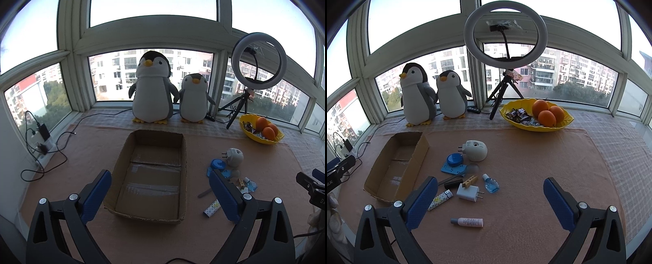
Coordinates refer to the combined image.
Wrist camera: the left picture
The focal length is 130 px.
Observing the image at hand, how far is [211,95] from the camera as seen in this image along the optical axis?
54.4cm

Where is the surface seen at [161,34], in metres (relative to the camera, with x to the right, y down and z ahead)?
(0.003, -0.390, 0.373)

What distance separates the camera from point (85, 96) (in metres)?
0.597

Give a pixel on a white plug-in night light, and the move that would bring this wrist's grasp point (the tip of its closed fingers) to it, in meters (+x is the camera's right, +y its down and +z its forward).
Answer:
(234, 156), offset (0.230, 0.032, 0.205)

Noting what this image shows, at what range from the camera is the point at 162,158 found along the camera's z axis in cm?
38.7

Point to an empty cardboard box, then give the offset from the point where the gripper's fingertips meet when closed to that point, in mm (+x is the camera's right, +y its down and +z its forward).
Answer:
(150, 179), offset (-28, 86, 199)

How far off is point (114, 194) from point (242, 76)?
1.891 ft

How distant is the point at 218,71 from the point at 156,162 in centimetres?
46.0

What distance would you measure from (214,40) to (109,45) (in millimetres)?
445

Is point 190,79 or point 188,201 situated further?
point 190,79

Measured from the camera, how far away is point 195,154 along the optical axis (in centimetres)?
40.6

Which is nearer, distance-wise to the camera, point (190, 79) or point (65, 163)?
point (65, 163)

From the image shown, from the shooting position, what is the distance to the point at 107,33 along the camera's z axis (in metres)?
0.369

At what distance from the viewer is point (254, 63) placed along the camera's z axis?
15.29 inches

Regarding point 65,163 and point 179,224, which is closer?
point 179,224

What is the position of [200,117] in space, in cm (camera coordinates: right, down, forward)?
(17.8, -7.8, 53.0)

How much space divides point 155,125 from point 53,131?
514mm

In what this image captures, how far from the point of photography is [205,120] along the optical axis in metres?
0.570

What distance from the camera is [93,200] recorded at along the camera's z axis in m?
0.070
